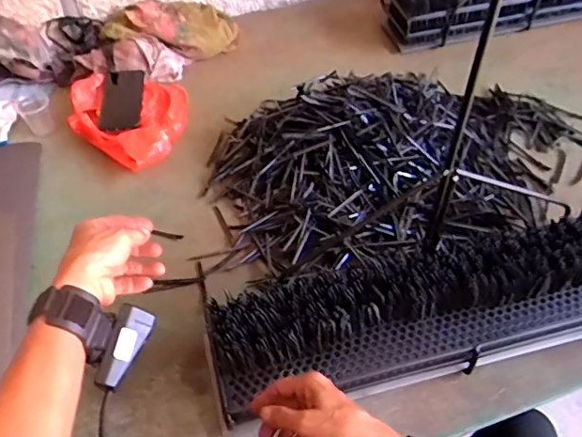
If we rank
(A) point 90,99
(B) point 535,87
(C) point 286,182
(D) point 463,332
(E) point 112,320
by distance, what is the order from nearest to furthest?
(E) point 112,320 < (D) point 463,332 < (C) point 286,182 < (A) point 90,99 < (B) point 535,87

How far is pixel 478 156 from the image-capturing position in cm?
92.0

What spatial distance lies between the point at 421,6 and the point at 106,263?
885 millimetres

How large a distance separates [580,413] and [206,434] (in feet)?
3.157

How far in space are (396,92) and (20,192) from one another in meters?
0.670

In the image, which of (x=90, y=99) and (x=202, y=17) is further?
(x=202, y=17)

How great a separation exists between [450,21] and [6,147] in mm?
895

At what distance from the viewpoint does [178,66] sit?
1084 millimetres

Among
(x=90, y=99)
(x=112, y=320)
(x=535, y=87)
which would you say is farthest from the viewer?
(x=535, y=87)

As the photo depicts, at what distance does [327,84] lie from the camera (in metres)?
0.905

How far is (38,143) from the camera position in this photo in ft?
3.162

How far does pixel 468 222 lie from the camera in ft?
2.679

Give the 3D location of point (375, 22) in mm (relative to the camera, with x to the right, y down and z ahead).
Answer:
(196, -460, 1254)

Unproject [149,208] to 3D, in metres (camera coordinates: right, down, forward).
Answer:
(-0.238, -0.017, 0.878)

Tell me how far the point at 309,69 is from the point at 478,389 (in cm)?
72.5

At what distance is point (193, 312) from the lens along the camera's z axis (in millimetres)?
746

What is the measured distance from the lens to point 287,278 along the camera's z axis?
76.2cm

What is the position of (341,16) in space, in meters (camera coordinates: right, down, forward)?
(0.122, -0.493, 1.305)

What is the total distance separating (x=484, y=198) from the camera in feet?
2.782

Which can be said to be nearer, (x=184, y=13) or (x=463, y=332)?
(x=463, y=332)

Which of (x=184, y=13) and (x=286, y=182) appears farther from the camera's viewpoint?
(x=184, y=13)

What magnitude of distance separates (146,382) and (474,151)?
65.0 centimetres

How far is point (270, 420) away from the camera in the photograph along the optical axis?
1.655 ft
